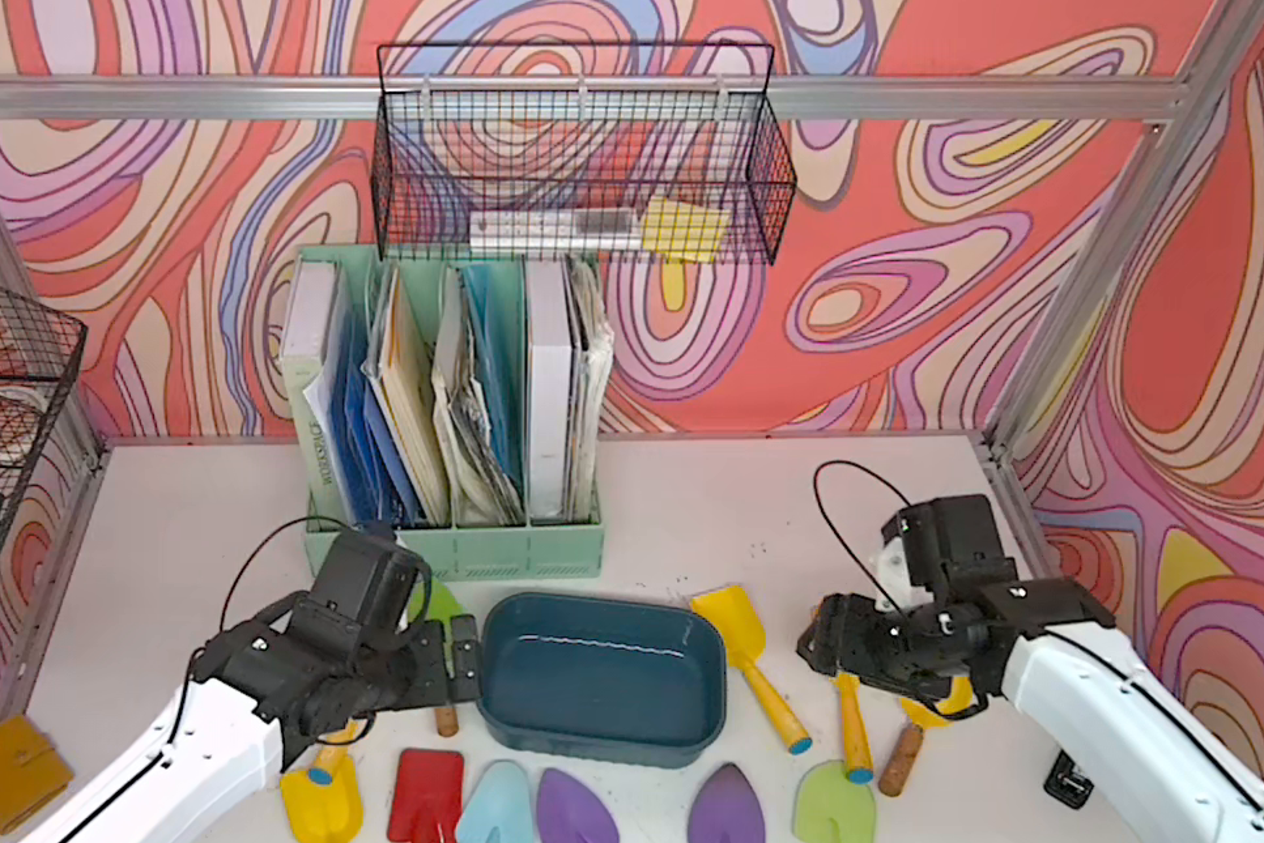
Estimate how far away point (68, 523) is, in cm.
121.1
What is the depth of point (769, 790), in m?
0.930
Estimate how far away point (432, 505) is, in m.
1.091
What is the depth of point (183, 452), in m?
1.250
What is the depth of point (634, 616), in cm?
97.3
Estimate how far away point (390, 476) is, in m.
1.008
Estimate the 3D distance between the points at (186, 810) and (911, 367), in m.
1.033
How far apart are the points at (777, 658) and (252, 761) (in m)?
0.655
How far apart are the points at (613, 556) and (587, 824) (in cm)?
32.9
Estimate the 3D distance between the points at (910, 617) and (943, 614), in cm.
11.7
